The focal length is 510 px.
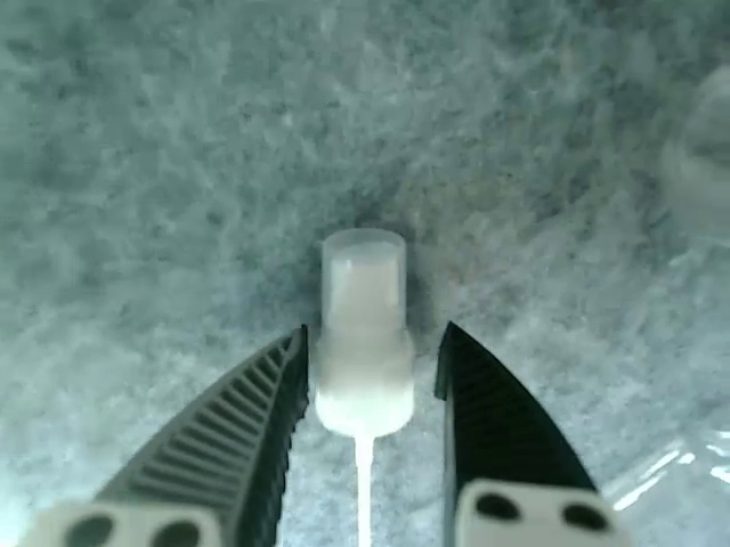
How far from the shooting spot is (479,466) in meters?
0.09

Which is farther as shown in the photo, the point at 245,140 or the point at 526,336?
the point at 526,336

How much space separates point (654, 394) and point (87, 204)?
178mm

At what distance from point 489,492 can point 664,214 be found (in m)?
0.10

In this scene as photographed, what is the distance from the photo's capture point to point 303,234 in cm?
12.1

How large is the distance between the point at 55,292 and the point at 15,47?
0.05 m

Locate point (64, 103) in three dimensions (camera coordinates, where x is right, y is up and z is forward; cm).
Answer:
(-5.8, 3.4, 9.9)

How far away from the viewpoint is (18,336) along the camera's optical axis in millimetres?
116

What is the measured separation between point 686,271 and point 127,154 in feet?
0.50

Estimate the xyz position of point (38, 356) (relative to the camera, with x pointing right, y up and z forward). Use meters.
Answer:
(-0.075, -0.017, 0.119)

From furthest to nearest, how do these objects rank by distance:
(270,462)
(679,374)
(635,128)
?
(679,374), (635,128), (270,462)

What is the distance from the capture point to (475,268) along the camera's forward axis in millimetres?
136

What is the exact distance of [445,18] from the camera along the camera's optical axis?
0.349ft

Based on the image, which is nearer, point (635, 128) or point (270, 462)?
point (270, 462)

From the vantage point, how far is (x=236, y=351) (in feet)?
0.43

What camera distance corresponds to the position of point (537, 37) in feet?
0.37

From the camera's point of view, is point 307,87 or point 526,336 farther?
point 526,336

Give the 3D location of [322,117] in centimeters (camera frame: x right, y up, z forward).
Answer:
(-0.9, 3.5, 11.1)

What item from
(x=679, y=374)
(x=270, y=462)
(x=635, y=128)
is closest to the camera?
(x=270, y=462)

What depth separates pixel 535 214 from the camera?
5.22 inches

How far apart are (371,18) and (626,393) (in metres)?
0.14

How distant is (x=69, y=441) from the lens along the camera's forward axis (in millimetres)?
131
